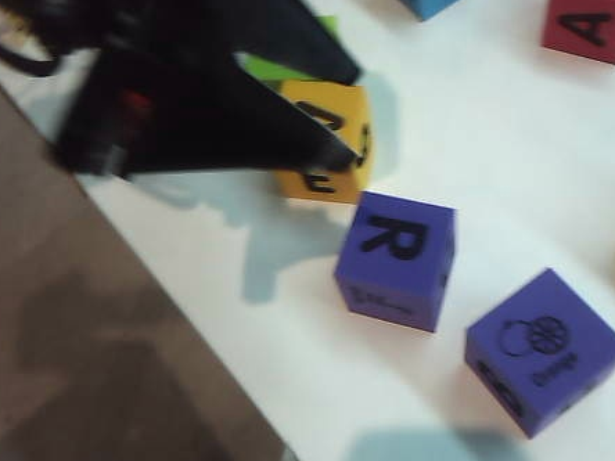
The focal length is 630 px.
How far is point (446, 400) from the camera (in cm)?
32.8
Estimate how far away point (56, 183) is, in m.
1.383
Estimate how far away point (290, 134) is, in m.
0.232
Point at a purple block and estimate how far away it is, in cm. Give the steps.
Position in the image: (542, 348)
Opposite edges: (504, 302), (581, 395)
Size in pixels = sqrt((581 - 504)**2 + (395 - 302)**2) = 121 px
True size ~ 5.2 cm
Distance from the camera = focal length * true size / size in pixels = 630 * 5.2 / 121 = 27.1 cm
